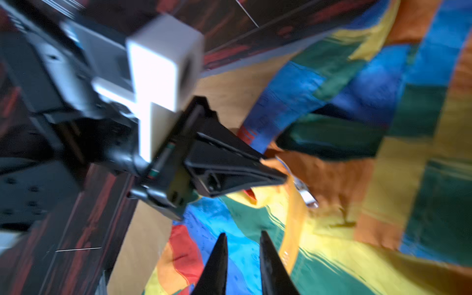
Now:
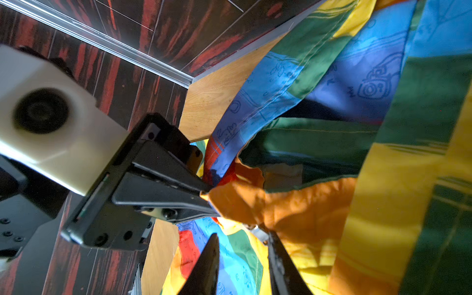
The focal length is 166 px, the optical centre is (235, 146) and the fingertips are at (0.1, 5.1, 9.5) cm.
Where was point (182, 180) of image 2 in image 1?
[243, 150]
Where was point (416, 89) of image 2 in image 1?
[411, 104]
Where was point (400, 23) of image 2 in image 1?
[399, 59]
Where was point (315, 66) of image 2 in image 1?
[336, 78]
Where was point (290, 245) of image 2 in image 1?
[326, 206]
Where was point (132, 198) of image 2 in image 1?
[204, 161]
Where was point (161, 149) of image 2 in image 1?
[220, 124]
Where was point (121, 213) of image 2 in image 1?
[183, 177]
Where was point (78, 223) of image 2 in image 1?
[155, 180]
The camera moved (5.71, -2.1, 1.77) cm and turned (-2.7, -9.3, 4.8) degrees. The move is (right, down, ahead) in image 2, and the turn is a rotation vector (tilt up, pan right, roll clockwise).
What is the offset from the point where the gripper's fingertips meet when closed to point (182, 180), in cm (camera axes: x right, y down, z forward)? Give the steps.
Same point in image 1: (243, 150)
Lens distortion: small
Corrected for the turn = (243, 150) rotated by (2.7, 9.3, -4.8) degrees = (270, 140)
Disparity in x = 270 - 182 = 88 px
Pixels from centre = 270 - 235 = 35 px
Depth = (focal length · move right - pixels from centre · move ahead) / disparity = (166 · 5.71 - 35 · 1.77) / 88 = (947.86 - 61.95) / 88 = 885.91 / 88 = 10.1 cm
Right of the camera ≈ -3.3 cm
Down from the camera ≈ 1.9 cm
Offset = (right, down, depth) - fingertips = (-3.3, 1.9, 10.1) - (0.1, 5.1, 9.5) = (-3.4, -3.2, 0.6) cm
Between the fingers? no
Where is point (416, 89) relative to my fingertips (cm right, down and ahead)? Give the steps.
Same point in image 1: (411, 104)
Lens distortion: small
Corrected for the turn = (411, 104) rotated by (2.7, 9.3, -4.8) degrees = (479, 65)
Disparity in x = 479 - 416 = 63 px
Pixels from centre = 479 - 235 = 244 px
Depth = (focal length · move right - pixels from centre · move ahead) / disparity = (166 · 5.71 - 244 · 1.77) / 63 = (947.86 - 431.88) / 63 = 515.98 / 63 = 8.2 cm
Right of the camera ≈ 9.0 cm
Down from the camera ≈ -2.6 cm
Offset = (right, down, depth) - fingertips = (9.0, -2.6, 8.2) - (0.1, 5.1, 9.5) = (8.9, -7.7, -1.3) cm
Between the fingers? no
